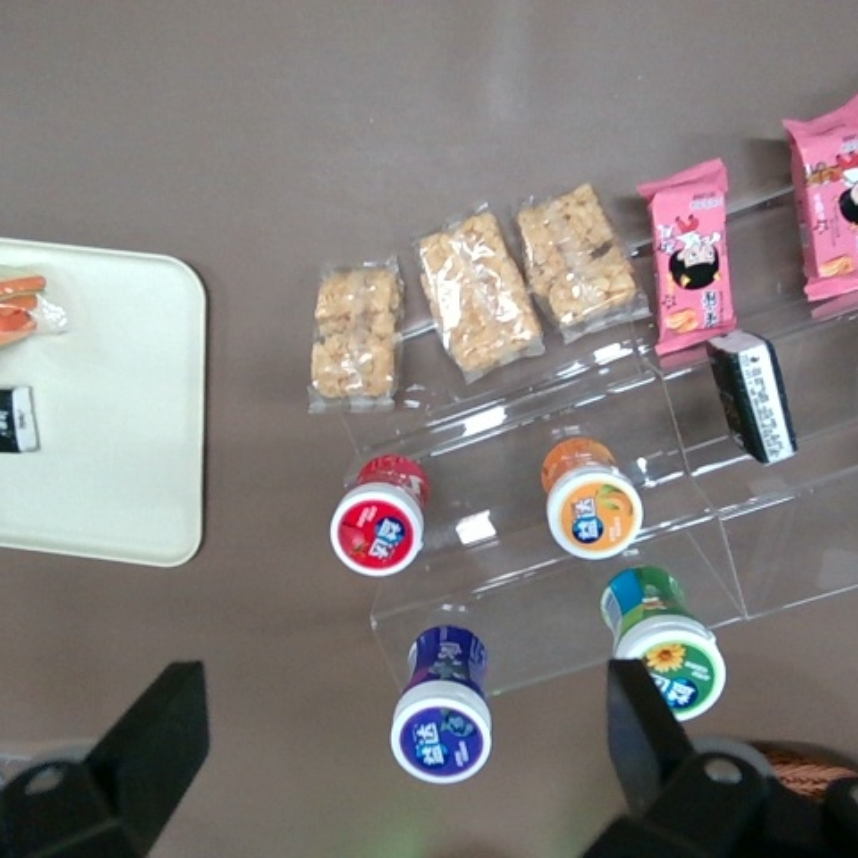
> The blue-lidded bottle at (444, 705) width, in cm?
5.0
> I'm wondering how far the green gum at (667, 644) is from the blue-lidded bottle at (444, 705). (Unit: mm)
122
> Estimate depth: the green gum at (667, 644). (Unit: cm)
35.4
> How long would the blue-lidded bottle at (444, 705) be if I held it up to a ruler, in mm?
92
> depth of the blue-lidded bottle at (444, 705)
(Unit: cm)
36.6
